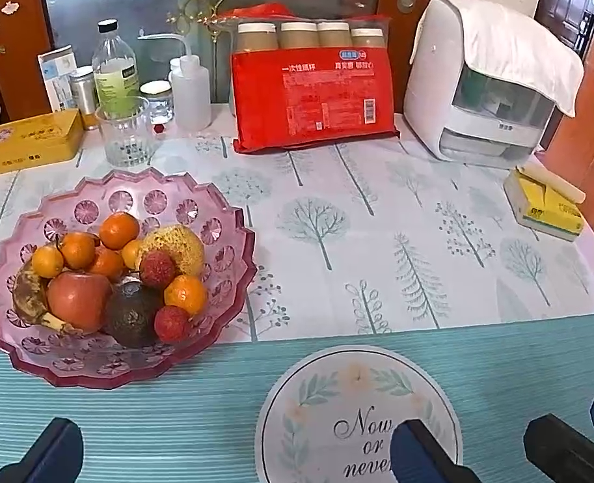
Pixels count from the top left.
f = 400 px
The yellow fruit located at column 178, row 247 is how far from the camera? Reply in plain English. The estimated depth of the yellow fruit located at column 178, row 247 from the camera is 37.1cm.
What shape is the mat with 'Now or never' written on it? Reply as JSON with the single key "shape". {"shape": "round"}
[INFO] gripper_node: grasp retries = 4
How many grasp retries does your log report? 4 retries
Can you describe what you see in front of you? I see a table with a scalloped pink bowl of mixed fruit on the left and a round mat with writing near the front. Along the back are some bottles, a clear glass, a red plastic package and a white appliance with a cloth draped over it. The table covering has a tree and leaf pattern at the back and a teal striped area at the front.
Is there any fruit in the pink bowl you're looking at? Yes, there is.
